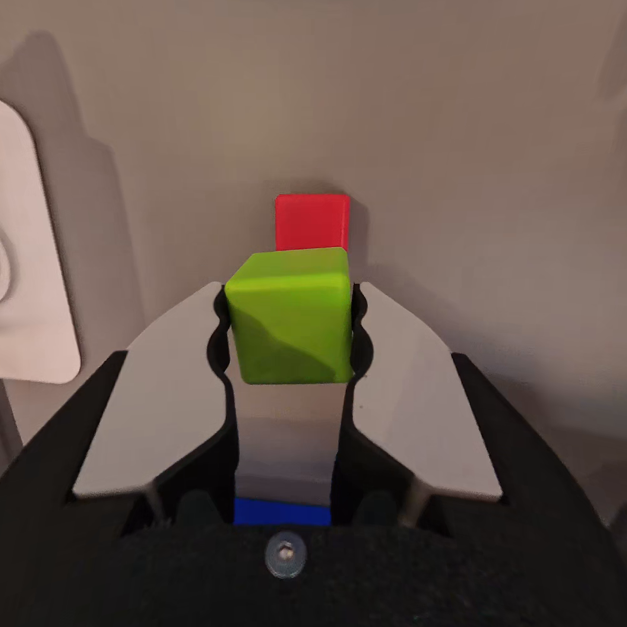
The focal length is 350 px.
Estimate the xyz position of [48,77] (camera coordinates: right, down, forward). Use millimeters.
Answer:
(-180, -160, 223)

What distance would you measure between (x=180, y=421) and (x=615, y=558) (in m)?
0.076

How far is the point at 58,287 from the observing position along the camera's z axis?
269mm

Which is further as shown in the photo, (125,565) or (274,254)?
(274,254)

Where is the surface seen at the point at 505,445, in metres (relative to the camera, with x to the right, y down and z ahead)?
(0.037, 0.026, 0.071)

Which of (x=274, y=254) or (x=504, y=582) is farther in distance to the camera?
(x=274, y=254)

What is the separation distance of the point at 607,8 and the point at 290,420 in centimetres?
31.4

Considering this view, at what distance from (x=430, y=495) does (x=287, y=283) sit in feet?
0.229

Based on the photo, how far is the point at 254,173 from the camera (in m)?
0.229

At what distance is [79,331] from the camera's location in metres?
0.286

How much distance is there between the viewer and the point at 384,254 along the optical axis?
23.7 cm

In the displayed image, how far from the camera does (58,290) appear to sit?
0.270 m

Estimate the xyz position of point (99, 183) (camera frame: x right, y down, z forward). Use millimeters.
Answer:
(-156, -96, 242)

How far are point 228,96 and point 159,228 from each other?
0.330 ft

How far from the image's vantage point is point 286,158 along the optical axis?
0.224 meters

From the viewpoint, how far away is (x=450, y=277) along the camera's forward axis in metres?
0.237

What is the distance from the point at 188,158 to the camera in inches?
9.07

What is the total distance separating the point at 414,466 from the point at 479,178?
0.665 feet

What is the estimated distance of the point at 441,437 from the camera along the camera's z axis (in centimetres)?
7.2

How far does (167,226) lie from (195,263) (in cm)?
3.3
